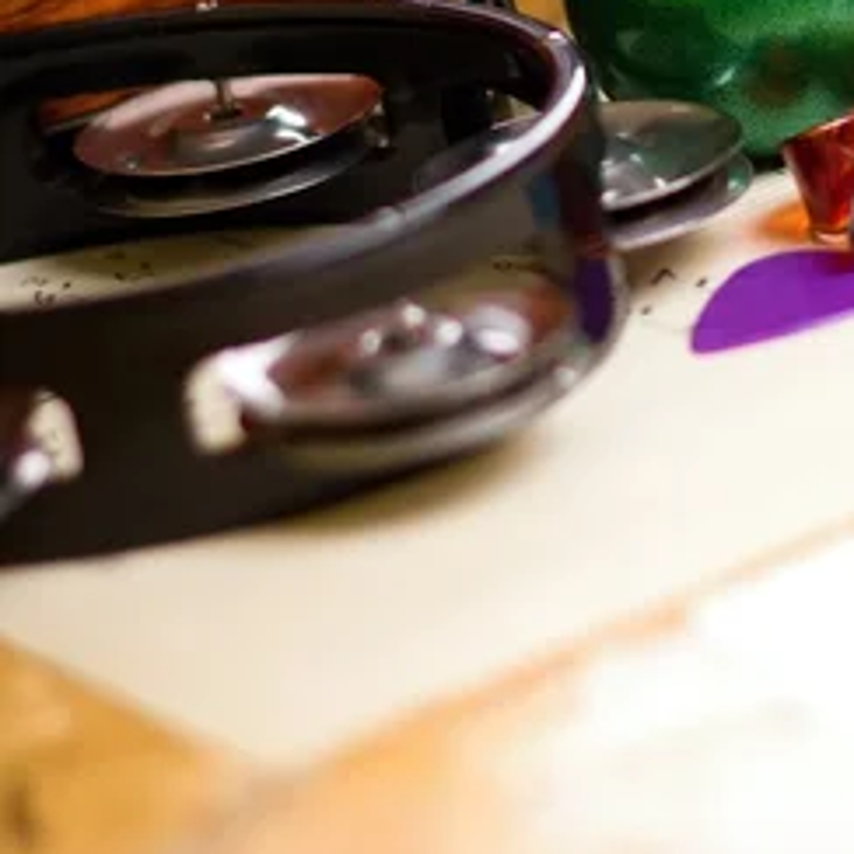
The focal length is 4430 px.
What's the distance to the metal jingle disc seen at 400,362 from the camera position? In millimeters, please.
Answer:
About 519 mm from the camera.
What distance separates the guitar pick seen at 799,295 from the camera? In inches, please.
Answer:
Looks like 22.5 in.
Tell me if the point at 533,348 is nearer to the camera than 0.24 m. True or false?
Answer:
false
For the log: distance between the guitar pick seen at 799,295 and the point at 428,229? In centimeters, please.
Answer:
That's roughly 7.1 cm.
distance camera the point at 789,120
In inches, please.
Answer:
About 23.6 in from the camera.
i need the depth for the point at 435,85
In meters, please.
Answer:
Close to 0.583 m.
